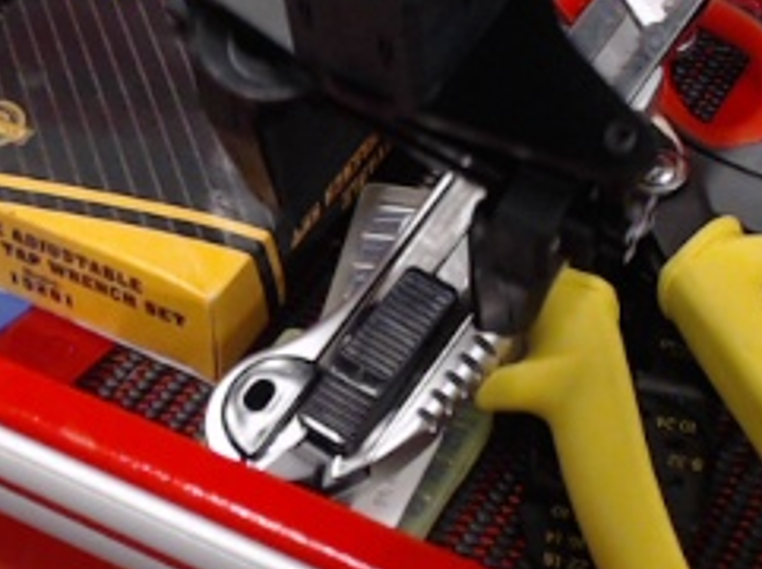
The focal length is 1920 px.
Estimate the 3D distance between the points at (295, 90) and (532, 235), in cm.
5.9
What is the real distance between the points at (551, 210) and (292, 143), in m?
0.071
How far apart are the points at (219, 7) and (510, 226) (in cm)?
6.8
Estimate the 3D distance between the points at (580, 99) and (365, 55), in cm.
3.6
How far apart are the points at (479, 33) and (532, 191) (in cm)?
2.8
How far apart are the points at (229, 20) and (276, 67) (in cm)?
1.3
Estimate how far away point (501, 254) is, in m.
0.338
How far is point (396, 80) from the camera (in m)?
0.318
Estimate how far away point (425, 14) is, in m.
0.301
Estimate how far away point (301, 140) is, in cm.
38.1
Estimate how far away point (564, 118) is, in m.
0.316
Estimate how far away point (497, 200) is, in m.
0.330
